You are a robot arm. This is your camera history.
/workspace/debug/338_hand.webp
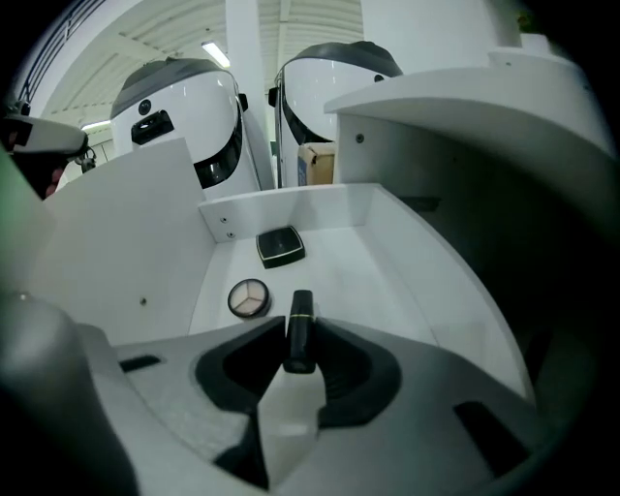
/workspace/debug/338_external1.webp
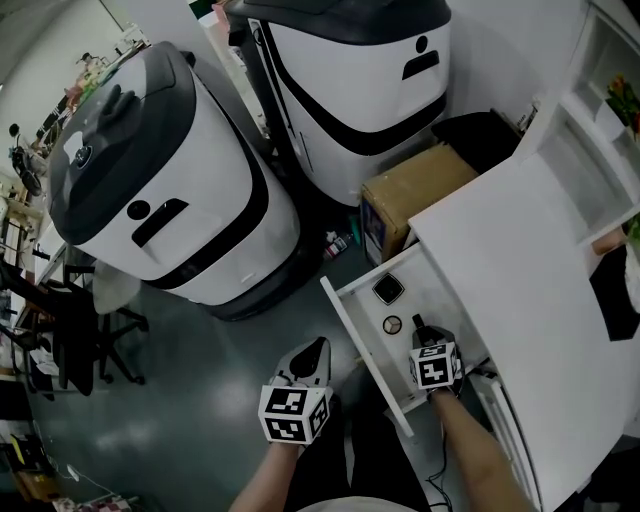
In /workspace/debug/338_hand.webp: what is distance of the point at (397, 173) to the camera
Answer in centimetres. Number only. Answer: 22.3
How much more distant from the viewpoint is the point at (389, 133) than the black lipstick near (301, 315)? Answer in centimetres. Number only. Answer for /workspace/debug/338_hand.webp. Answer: 6.4
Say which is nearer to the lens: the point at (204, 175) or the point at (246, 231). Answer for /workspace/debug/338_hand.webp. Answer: point at (246, 231)
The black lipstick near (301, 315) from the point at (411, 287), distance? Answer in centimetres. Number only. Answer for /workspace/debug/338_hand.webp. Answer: 14.9
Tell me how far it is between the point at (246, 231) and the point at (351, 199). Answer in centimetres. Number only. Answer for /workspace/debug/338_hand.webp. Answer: 18.2
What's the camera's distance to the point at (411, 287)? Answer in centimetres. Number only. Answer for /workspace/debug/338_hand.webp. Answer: 16.0
